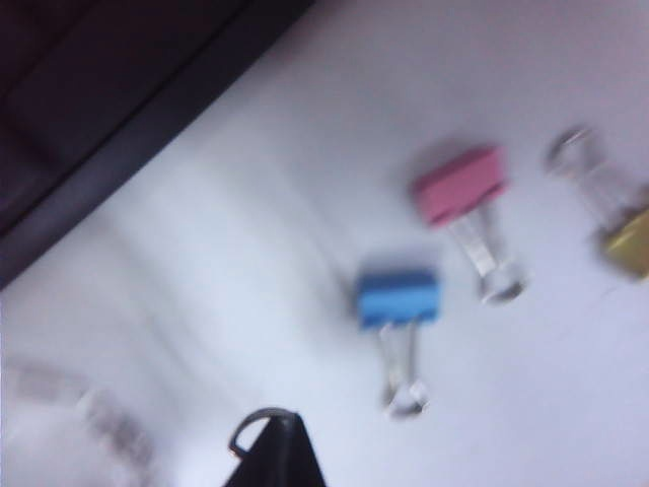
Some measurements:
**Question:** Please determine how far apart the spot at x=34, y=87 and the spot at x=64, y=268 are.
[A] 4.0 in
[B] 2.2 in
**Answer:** B

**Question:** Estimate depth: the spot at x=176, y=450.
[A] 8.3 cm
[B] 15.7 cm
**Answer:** B

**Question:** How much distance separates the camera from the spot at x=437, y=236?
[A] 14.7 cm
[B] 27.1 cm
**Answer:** A

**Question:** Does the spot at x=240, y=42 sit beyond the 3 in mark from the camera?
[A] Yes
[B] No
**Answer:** A

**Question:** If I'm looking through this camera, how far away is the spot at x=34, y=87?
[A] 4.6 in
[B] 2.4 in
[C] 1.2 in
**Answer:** A

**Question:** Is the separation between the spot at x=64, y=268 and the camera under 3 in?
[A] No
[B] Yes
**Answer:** A

